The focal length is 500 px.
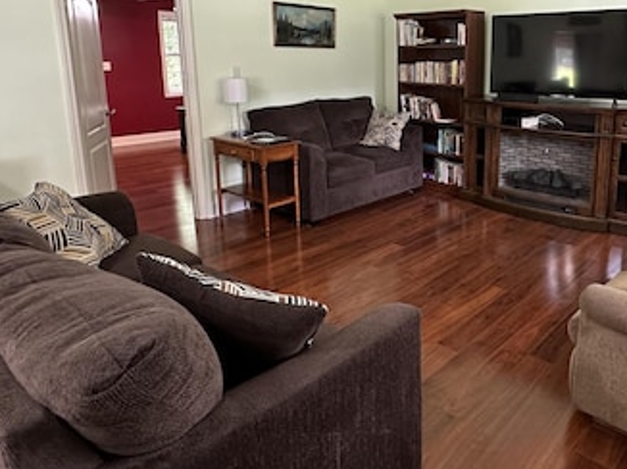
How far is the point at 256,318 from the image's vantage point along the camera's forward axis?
122 centimetres

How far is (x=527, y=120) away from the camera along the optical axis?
3853 mm

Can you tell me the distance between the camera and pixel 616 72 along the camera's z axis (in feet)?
10.7

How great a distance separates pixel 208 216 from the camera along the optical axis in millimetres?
4619

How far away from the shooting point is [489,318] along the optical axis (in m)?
2.61

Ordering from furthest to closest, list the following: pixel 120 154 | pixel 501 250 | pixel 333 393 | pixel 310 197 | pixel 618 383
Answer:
pixel 120 154 > pixel 310 197 > pixel 501 250 > pixel 618 383 > pixel 333 393

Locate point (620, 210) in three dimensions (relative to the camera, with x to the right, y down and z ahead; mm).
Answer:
(2408, -178, 3553)

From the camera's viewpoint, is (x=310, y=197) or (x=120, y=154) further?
(x=120, y=154)

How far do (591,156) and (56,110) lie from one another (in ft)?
13.0

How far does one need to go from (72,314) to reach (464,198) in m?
4.03

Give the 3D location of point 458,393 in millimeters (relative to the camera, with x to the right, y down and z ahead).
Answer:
(617, 634, 2113)

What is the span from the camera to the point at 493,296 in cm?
280

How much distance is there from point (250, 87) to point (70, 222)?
2.53m

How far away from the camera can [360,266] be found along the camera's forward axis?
3.34 meters

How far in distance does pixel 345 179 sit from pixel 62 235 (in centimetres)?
230

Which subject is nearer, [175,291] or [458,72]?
[175,291]

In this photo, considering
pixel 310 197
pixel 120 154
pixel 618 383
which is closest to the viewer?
pixel 618 383

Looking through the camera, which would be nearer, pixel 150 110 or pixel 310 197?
pixel 310 197

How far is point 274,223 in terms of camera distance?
14.2 feet

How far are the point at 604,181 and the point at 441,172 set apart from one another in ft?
5.73

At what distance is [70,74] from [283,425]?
3334 mm

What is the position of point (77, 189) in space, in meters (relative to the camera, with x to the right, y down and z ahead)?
(-1.61, -0.38, 3.94)

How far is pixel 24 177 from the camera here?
3768 millimetres
